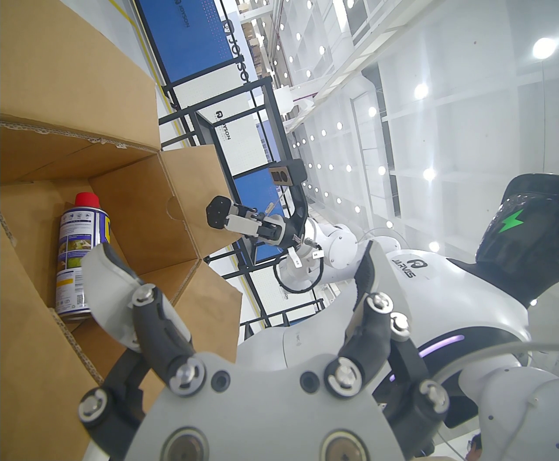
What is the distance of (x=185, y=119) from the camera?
9.273 ft

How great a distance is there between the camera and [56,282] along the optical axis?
0.865 feet

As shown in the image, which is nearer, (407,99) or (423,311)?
(423,311)

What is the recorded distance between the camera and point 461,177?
393.8cm

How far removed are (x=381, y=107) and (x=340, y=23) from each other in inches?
81.20

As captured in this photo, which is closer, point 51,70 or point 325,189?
point 51,70

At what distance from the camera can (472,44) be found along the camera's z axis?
3014 mm

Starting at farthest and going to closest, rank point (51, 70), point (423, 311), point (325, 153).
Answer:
point (325, 153) > point (423, 311) > point (51, 70)

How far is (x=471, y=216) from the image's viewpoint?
13.180 feet

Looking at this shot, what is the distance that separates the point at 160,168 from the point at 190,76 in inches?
120.49

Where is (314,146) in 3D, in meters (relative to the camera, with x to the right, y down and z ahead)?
(1.610, -3.010, 7.101)

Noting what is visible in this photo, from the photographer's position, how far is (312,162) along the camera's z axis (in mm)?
7283

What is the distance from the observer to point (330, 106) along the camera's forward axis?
19.969 feet

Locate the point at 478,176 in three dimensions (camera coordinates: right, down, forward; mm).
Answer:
(3996, -1093, 3686)

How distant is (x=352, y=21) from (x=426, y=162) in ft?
11.46

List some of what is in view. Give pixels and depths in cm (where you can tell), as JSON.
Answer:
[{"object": "box", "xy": [66, 87], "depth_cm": 18.2}, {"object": "can", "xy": [79, 257]}]

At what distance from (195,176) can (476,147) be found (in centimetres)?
529.8

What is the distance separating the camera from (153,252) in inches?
17.21
